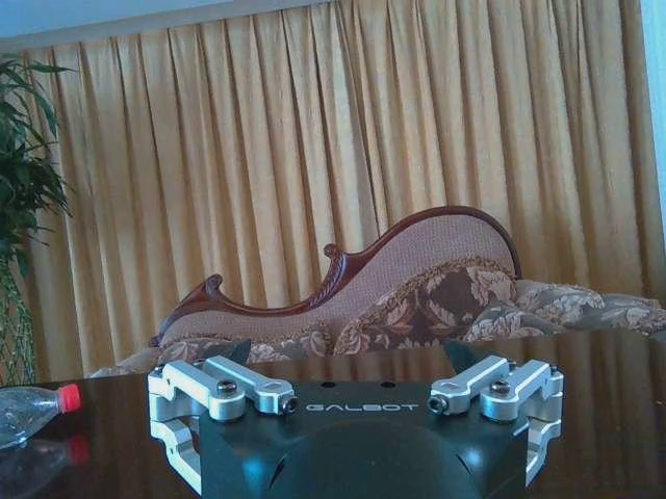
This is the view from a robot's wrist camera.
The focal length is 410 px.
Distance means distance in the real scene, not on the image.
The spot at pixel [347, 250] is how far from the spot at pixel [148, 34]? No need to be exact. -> 172 cm
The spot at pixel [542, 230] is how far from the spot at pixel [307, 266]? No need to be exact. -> 134 cm
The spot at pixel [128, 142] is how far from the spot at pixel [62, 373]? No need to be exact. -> 143 cm
